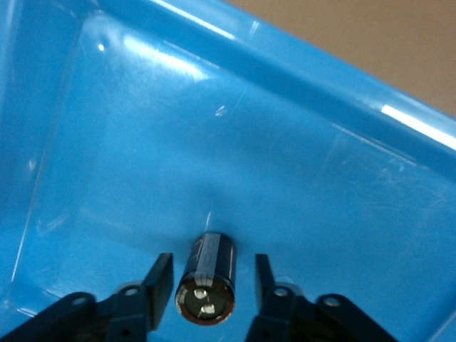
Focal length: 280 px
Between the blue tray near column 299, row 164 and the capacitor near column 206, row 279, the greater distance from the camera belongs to the blue tray.
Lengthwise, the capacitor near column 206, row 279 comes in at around 2.1 inches.
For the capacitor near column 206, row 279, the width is 1.1 inches.
